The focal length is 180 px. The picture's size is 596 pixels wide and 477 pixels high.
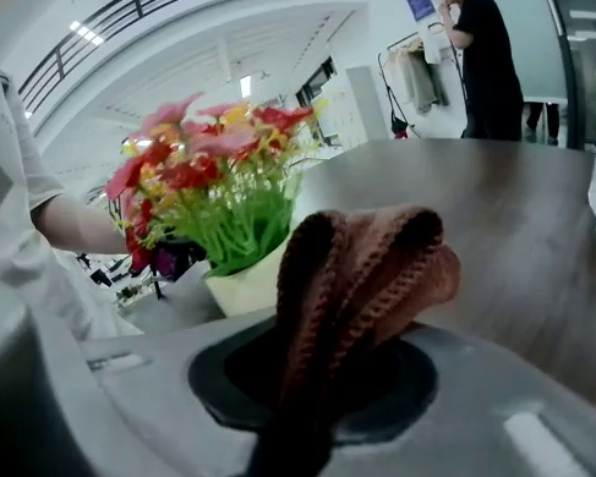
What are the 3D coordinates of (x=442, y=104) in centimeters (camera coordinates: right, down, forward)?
(153.0, -139.5, 130.6)

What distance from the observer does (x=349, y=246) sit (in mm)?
96

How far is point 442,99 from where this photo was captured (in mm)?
1275

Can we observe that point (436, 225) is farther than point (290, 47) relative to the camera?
No

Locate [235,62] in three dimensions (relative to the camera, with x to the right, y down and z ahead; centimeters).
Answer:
(-119.1, -299.2, 233.1)

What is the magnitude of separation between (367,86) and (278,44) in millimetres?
1818

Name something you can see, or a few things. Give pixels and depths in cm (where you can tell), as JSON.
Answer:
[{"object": "cream flower pot", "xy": [245, 285]}, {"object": "bunched brown cloth", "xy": [360, 264], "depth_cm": 9.5}]

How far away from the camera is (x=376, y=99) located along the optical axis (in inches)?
85.73

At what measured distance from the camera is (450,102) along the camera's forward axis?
3.962ft

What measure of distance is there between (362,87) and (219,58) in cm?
229.7

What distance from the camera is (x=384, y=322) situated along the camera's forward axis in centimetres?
9.8

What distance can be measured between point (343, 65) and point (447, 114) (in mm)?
2121

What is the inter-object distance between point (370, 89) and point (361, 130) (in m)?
0.648

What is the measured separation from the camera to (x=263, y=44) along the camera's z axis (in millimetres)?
2080

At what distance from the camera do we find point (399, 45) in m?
1.163

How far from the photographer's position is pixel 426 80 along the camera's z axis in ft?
3.719

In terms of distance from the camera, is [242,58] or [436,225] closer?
[436,225]
